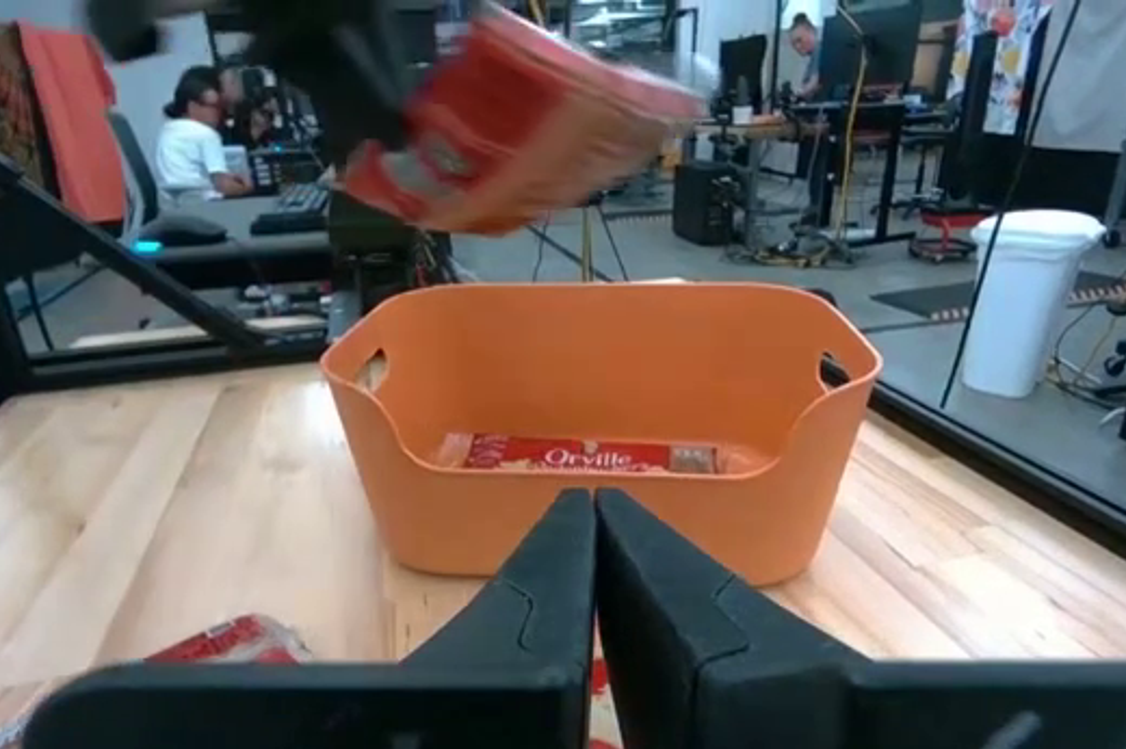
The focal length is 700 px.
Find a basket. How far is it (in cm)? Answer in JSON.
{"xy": [670, 364], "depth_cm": 48.1}
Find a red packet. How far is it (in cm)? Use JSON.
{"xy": [250, 639], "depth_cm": 32.3}
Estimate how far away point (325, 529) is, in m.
0.43
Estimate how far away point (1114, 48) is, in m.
3.51
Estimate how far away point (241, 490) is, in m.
0.48
